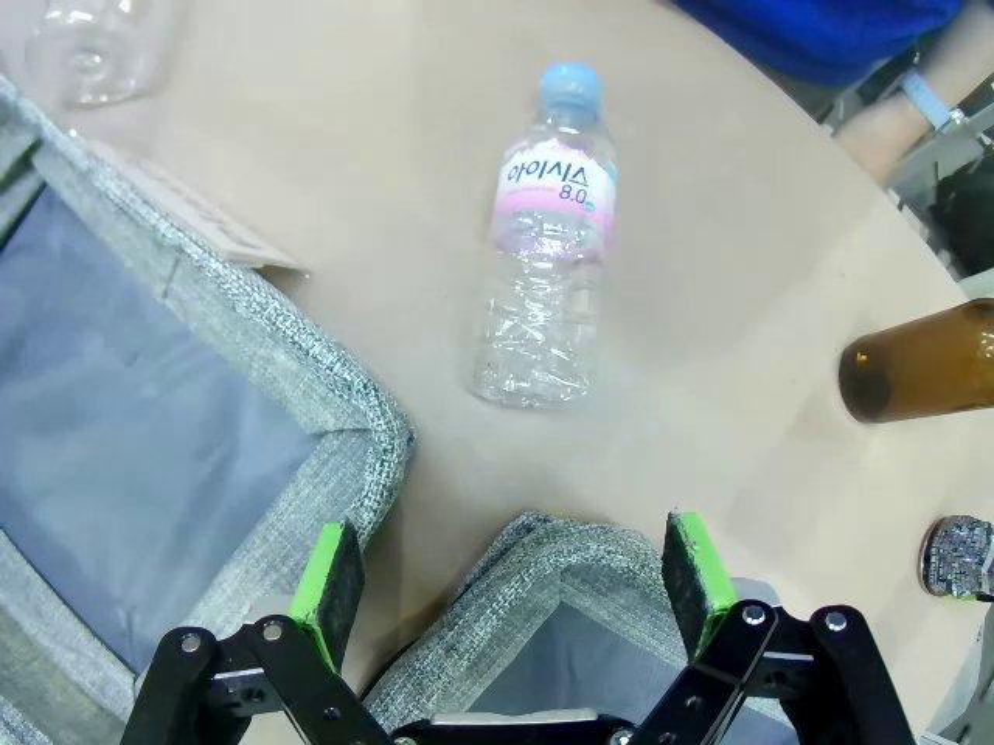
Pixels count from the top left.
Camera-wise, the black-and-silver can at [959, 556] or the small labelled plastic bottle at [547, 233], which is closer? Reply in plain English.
Between the small labelled plastic bottle at [547, 233] and the black-and-silver can at [959, 556], the nearer to the camera turns out to be the small labelled plastic bottle.
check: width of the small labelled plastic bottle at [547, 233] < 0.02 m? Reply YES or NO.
NO.
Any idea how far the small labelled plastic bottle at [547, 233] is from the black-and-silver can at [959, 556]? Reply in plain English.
The actual distance between the small labelled plastic bottle at [547, 233] and the black-and-silver can at [959, 556] is close to 13.2 in.
